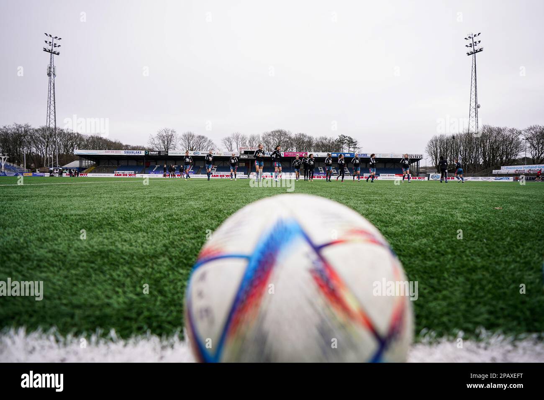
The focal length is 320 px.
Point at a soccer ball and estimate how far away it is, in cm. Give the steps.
Position in the image: (297, 287)
Endpoints: (190, 283), (405, 293)
Apparent span = sqrt((405 - 190)**2 + (293 - 283)**2) = 215 px
Actual span ~ 21.0 cm
Distance = focal length * actual span / apparent span = 320 * 21.0 / 215 = 31.3 cm
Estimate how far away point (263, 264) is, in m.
0.31
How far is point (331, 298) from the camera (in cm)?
31.0
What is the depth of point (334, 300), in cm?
31.0
